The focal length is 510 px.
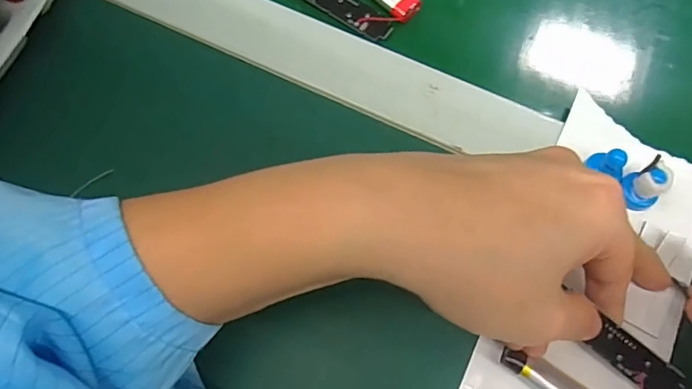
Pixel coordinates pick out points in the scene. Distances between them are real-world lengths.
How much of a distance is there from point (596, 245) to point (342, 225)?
3.34 inches

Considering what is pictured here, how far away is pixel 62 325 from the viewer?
0.508ft

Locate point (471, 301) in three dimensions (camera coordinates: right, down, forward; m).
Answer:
(0.039, 0.032, 0.154)

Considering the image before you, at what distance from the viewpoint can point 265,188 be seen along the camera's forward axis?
165mm

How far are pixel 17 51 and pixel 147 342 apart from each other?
0.193 m

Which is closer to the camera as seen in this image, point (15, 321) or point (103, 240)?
point (15, 321)

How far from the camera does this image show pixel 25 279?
0.533 ft

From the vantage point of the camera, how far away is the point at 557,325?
0.161 m

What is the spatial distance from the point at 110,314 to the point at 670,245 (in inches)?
9.16

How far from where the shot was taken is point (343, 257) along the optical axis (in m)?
0.150

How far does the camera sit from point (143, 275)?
15.9cm

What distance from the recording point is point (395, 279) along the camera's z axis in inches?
6.07

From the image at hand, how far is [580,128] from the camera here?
0.253m

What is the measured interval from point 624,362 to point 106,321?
0.642 ft

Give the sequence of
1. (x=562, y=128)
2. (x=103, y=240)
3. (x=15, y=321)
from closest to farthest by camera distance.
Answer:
(x=15, y=321) → (x=103, y=240) → (x=562, y=128)

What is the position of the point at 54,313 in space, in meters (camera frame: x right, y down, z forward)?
(-0.082, 0.034, 0.154)

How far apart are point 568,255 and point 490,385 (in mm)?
92

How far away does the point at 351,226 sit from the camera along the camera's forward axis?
0.149 meters

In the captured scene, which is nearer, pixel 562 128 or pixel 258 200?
pixel 258 200

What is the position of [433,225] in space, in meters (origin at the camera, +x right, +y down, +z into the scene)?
(0.026, 0.009, 0.149)

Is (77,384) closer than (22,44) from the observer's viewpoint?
Yes

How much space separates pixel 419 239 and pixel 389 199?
0.59 inches

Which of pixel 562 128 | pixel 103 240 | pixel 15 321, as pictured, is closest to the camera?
pixel 15 321
